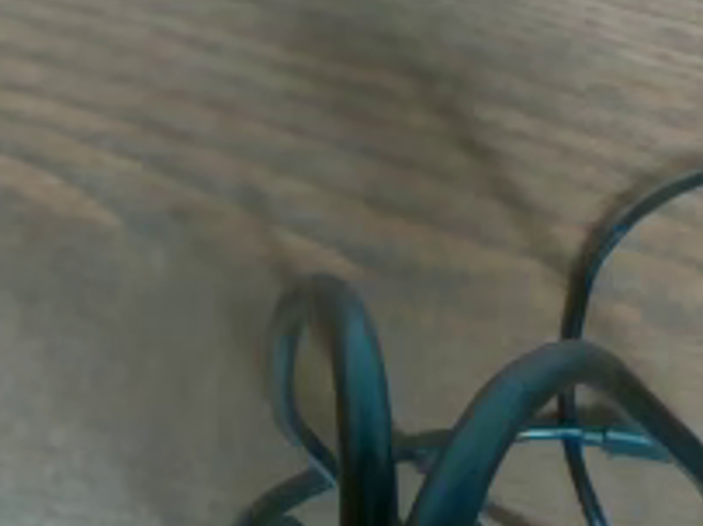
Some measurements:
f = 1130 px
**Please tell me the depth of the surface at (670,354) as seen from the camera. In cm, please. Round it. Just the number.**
35

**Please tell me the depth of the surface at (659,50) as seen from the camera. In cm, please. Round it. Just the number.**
38

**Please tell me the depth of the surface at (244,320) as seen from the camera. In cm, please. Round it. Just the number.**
33

